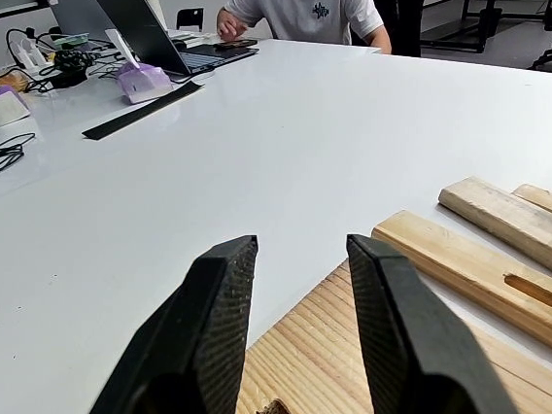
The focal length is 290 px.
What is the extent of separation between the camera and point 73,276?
0.279 metres

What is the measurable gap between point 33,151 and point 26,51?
2.511ft

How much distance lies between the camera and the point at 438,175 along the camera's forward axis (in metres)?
0.317

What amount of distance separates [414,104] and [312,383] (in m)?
0.450

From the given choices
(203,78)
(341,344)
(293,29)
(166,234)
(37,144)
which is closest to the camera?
(341,344)

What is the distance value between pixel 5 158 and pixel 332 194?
55.9 cm

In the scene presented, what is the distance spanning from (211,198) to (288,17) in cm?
94.9

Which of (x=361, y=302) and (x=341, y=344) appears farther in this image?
(x=341, y=344)

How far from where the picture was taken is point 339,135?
0.420 metres

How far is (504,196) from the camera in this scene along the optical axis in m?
0.251

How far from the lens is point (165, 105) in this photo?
0.627 metres

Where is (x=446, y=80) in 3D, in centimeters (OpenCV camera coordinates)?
(30.2, -22.4, 51.9)

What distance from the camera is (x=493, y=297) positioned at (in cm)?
17.6

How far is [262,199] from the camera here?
330 millimetres

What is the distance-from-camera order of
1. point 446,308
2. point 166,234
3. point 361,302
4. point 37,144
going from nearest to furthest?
point 446,308
point 361,302
point 166,234
point 37,144

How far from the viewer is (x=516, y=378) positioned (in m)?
0.137

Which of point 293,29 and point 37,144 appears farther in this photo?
point 293,29

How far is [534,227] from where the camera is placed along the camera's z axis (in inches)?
8.51

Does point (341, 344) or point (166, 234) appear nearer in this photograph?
point (341, 344)

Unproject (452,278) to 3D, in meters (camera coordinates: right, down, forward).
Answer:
(0.122, 0.049, 0.195)

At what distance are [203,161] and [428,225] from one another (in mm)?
300

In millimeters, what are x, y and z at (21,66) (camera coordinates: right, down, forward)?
(-870, -480, 1080)
